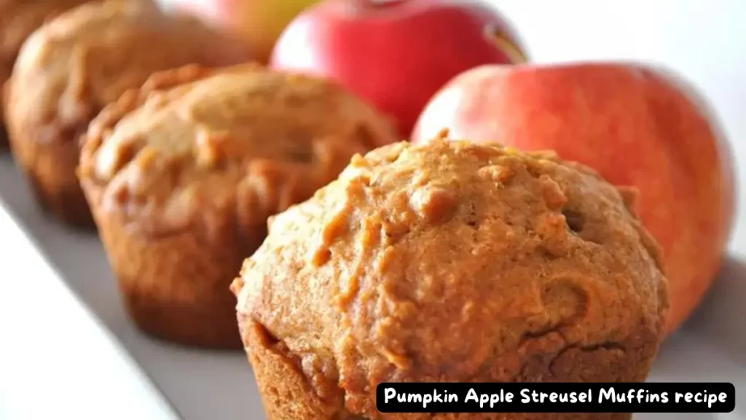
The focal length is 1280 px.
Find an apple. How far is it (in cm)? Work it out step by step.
Location: (614, 146)
Endpoints: (473, 69), (733, 217)
Apparent size = √((733 − 473)² + (217 − 69)²) = 299 px
Physical size ≈ 6.6 cm
Distance = focal length × physical size ÷ apparent size = 1280 × 6.6 ÷ 299 = 28.3 cm
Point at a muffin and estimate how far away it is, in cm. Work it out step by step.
Location: (449, 281)
Endpoints: (237, 308), (658, 258)
Apparent size = √((658 − 237)² + (308 − 258)²) = 424 px
Physical size ≈ 7.2 cm
Distance = focal length × physical size ÷ apparent size = 1280 × 7.2 ÷ 424 = 21.7 cm
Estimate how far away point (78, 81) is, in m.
0.323
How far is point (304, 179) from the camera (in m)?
0.273
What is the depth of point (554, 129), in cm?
28.0
